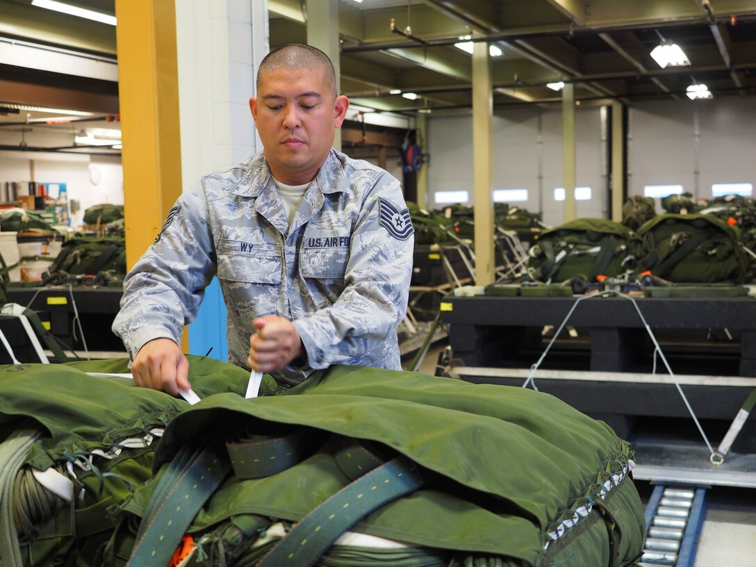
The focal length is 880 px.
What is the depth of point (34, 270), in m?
10.344
